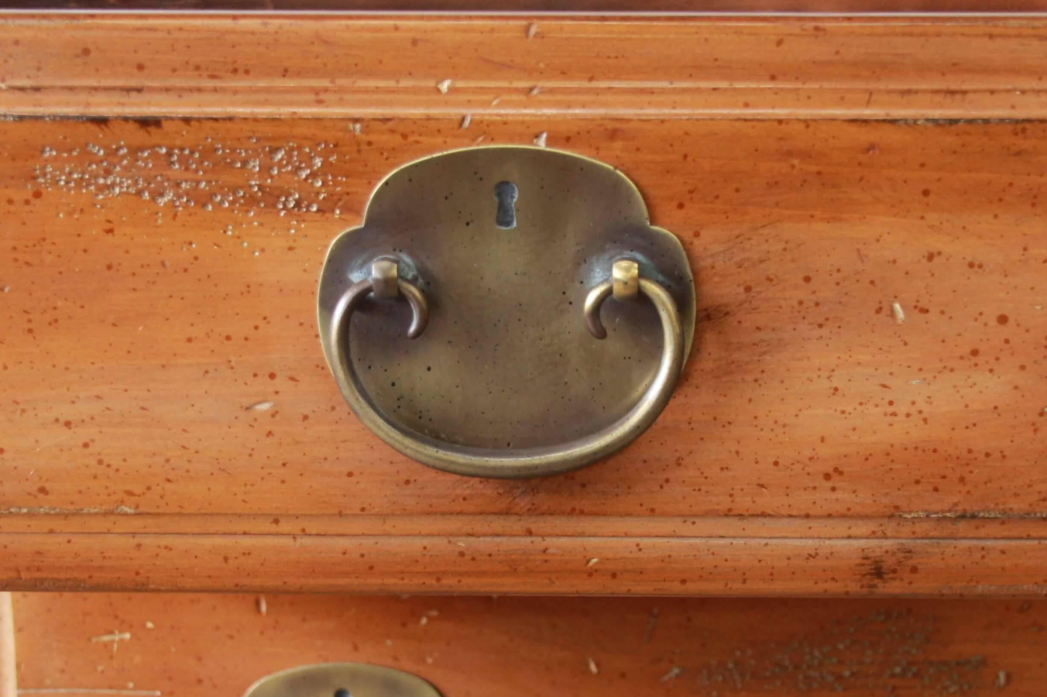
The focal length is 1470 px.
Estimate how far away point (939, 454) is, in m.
0.419
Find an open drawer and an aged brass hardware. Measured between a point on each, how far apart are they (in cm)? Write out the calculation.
Open drawer: pixel (578, 190), depth ≈ 40.9 cm
Aged brass hardware: pixel (505, 310), depth ≈ 41.7 cm
Offset across the image ≈ 3.9 cm
Depth offset = 41.7 − 40.9 = 0.8 cm
Straight-line distance = √(offset across the image² + depth offset²) = √(3.9² + 0.8²) = 4.0 cm
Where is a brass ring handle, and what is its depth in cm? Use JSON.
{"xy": [511, 454], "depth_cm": 41.6}
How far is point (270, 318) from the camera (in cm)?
41.8
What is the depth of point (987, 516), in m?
0.422
